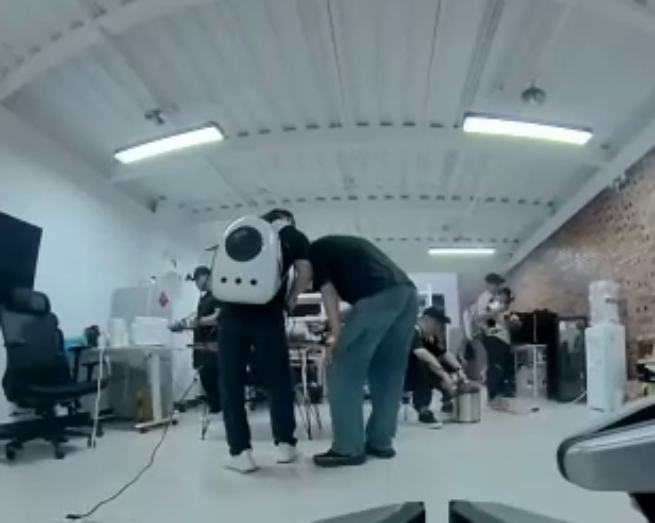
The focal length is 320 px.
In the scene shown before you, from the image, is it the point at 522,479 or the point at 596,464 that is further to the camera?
the point at 522,479

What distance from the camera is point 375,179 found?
4.40 metres

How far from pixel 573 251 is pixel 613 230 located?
863 millimetres

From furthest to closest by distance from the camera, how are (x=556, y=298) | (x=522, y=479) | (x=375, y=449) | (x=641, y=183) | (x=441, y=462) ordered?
(x=556, y=298)
(x=641, y=183)
(x=375, y=449)
(x=441, y=462)
(x=522, y=479)

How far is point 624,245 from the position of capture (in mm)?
2357

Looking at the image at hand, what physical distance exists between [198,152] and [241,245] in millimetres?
2651

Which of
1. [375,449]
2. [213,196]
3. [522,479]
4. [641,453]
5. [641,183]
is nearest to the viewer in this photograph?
[641,453]

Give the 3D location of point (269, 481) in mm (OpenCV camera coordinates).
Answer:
(-336, 977, 1310)

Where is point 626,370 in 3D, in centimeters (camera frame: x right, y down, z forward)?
(269.5, 87.5, 196.6)

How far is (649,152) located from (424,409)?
325.9 centimetres

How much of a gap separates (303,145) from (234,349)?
8.091 feet

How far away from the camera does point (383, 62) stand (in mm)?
2696

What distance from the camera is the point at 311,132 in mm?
3566

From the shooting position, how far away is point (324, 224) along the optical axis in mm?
5454

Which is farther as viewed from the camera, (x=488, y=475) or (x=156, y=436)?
(x=156, y=436)

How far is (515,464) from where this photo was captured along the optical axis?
111.0cm

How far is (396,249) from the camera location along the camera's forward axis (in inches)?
218.39

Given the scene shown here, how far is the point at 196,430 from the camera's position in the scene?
2.71 m

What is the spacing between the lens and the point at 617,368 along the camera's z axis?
196.2 centimetres

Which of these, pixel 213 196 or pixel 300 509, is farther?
pixel 213 196

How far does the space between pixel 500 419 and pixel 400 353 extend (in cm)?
140.5

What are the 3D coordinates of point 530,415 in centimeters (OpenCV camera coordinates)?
(172.9, 131.0, 217.5)

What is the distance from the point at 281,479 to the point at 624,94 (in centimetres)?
399.3
